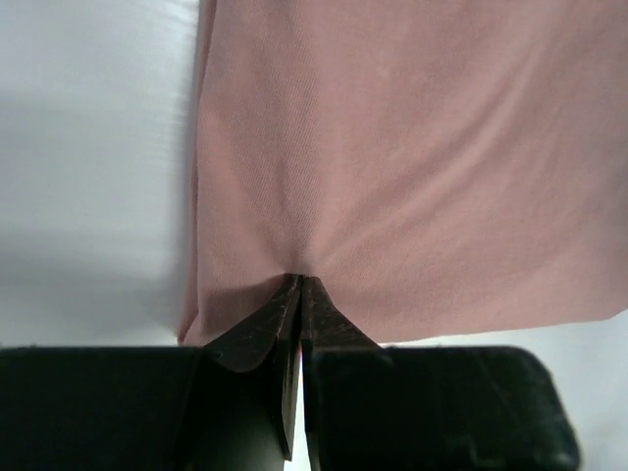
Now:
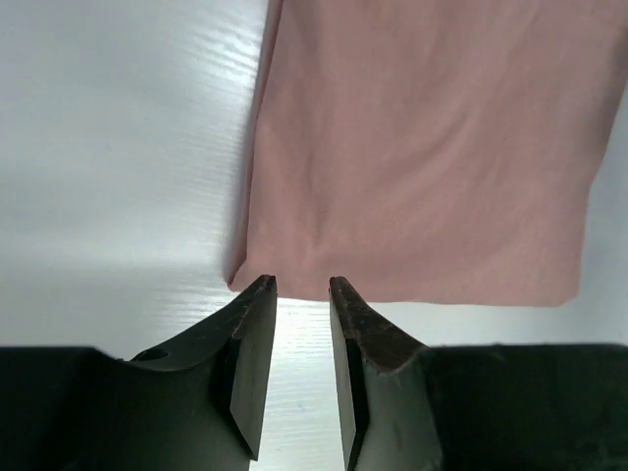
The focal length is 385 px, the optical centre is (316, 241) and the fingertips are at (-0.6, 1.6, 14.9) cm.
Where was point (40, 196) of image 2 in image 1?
out of view
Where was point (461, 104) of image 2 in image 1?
[502, 73]
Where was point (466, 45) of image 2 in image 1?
out of view
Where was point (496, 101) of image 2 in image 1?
[546, 67]
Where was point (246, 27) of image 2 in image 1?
out of view
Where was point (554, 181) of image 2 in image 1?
[616, 168]
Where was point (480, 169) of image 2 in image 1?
[523, 160]
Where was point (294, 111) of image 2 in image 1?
[257, 91]
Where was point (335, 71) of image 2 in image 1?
[317, 27]
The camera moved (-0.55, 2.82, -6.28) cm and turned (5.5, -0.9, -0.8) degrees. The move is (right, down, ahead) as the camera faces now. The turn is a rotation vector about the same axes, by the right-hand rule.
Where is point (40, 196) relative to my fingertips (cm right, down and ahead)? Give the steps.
Match in image 1: out of view, so can't triangulate
Estimated depth ≈ 15.5 cm
Right of the camera ≈ -11.3 cm
Down from the camera ≈ -1.8 cm
Offset = (right, down, depth) - fingertips = (-11.3, -1.8, 15.5) - (-0.6, 1.6, 14.9) = (-10.7, -3.4, 0.6) cm
Between the fingers? no
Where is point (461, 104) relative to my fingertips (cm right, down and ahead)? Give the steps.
Match in image 1: (502, 73)
Lens distortion: small
Corrected for the turn = (502, 73) rotated by (-5.5, 0.9, 0.8) degrees = (505, 117)
Shift in x = 505 - 461 = 44 px
Pixels from centre = 505 - 316 = 189 px
Depth = (focal length * move right - pixels from centre * move ahead) / shift = (385 * (-0.55) - 189 * (-6.28)) / 44 = (-211.75 - (-1186.92)) / 44 = 975.17 / 44 = 22.2 cm
Right of the camera = (x - centre x) * depth / focal length = (461 - 316) * 22.2 / 385 = 8.4 cm
Down from the camera = (y - centre y) * depth / focal length = (104 - 241) * 22.2 / 385 = -7.9 cm
Offset = (right, down, depth) - fingertips = (8.4, -7.9, 22.2) - (-0.6, 1.6, 14.9) = (9.0, -9.5, 7.3) cm
Between the fingers? no
